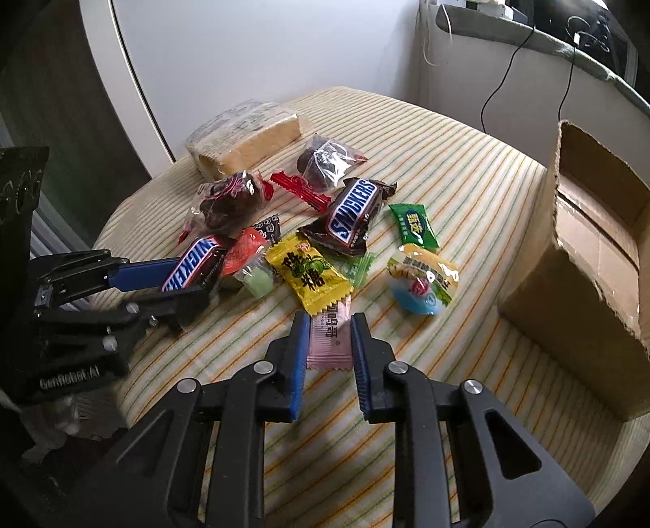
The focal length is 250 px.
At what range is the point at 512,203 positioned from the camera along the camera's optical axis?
0.17m

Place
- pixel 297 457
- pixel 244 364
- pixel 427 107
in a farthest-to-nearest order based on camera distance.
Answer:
pixel 427 107, pixel 244 364, pixel 297 457

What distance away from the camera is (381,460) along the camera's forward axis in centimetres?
8.3

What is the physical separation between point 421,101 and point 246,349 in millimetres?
703

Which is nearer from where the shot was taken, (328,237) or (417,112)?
(328,237)

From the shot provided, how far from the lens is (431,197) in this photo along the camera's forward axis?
17.7cm

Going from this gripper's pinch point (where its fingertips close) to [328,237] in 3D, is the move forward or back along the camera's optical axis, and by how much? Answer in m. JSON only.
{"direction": "forward", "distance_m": 0.019}

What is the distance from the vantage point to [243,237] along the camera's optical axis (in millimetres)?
138

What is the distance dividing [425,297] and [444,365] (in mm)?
37

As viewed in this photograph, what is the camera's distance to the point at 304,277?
13.4 cm

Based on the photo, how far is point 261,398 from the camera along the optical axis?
6.7 cm

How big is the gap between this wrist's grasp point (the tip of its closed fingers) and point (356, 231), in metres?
0.06

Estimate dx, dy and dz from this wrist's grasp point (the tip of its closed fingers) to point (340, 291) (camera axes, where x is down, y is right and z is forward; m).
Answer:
(-0.018, 0.006, 0.002)

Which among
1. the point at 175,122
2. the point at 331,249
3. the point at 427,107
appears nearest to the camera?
the point at 331,249

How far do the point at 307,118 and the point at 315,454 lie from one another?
0.33 meters

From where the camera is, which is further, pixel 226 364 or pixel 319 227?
pixel 319 227

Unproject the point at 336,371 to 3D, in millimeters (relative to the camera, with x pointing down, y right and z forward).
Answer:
(55, 4, 112)

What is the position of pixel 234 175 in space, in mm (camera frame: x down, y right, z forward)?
(-58, -67, 164)

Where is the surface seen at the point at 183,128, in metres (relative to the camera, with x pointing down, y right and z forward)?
(-0.177, -0.197, 0.269)

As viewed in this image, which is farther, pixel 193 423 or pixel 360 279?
pixel 360 279

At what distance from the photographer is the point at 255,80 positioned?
293mm

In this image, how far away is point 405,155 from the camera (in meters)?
0.21

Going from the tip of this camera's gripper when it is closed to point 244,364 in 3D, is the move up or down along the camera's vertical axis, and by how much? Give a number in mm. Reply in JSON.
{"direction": "down", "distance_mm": 20}

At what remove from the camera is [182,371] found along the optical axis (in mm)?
117

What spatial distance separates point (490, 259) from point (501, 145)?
0.18 meters

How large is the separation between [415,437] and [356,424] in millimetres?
58

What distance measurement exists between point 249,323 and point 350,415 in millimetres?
73
